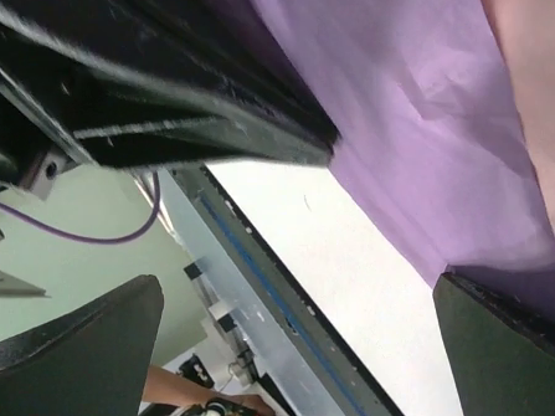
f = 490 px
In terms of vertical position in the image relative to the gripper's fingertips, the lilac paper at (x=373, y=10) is further up.
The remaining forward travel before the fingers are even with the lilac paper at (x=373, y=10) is 1.1 inches.
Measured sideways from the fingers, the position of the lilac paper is 0.7 inches to the right.
